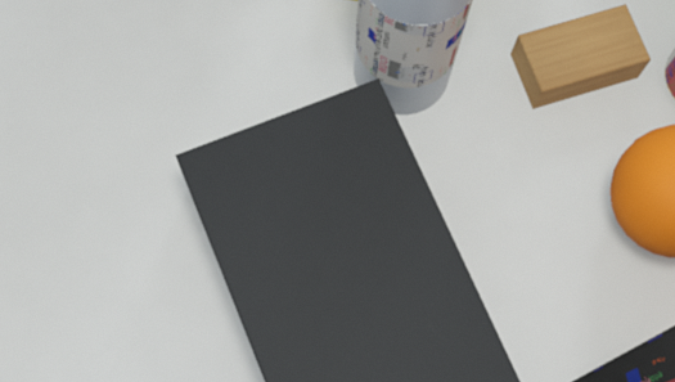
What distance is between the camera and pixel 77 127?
60.1cm

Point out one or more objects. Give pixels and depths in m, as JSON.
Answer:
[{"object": "block", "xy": [579, 55], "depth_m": 0.591}, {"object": "box", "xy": [372, 324], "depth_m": 0.506}]

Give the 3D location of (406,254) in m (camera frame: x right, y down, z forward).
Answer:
(0.036, 0.033, 0.518)

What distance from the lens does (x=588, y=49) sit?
593 mm

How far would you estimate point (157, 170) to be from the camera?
23.34 inches

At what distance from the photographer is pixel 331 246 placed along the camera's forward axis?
0.519 metres

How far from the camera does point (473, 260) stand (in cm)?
57.8

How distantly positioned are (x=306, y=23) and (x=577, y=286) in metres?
0.232

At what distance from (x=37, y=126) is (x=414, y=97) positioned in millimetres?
227

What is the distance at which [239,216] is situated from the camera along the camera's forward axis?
0.523m

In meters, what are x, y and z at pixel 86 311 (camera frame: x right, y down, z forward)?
(-0.143, 0.069, 0.565)

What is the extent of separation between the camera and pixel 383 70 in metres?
0.556

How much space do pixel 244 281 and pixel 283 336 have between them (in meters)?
0.035

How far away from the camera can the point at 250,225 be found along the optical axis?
52.2cm
